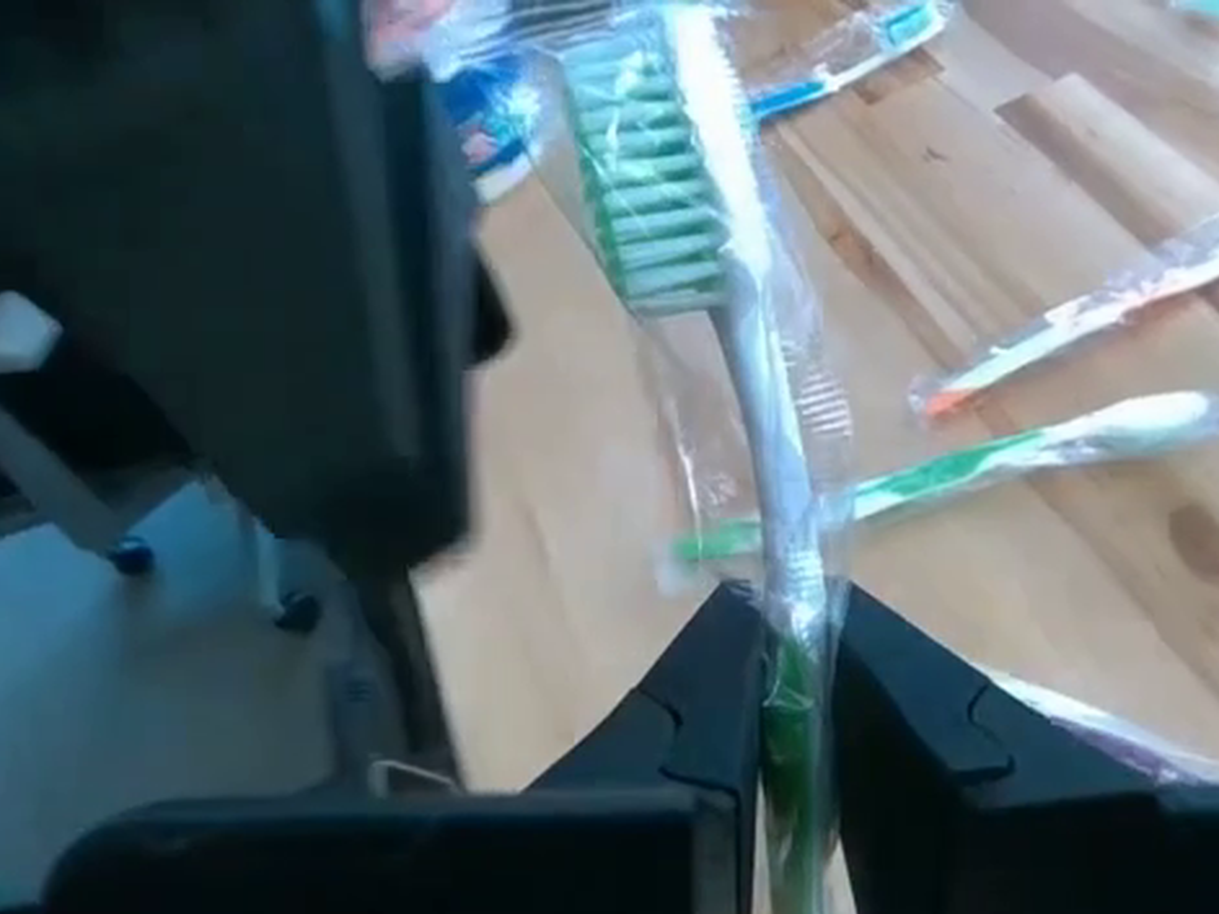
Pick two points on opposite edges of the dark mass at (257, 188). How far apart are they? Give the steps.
Real size ≈ 3.4 cm
Opposite edges: (85, 341), (380, 81)
Size in pixels = √((380 - 85)² + (341 - 81)²) = 393 px
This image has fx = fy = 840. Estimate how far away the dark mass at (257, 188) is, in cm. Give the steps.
Depth = focal length · real size / size in pixels = 840 · 3.4 / 393 = 7.3 cm
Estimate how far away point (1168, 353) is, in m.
0.304
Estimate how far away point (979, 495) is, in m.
0.291
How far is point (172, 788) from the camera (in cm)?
120.9
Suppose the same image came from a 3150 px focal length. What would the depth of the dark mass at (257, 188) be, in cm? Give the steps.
Depth = focal length · real size / size in pixels = 3150 · 3.4 / 393 = 27.3 cm
